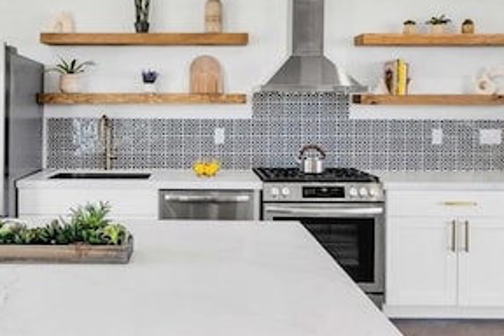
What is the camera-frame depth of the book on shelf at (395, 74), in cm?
419.1
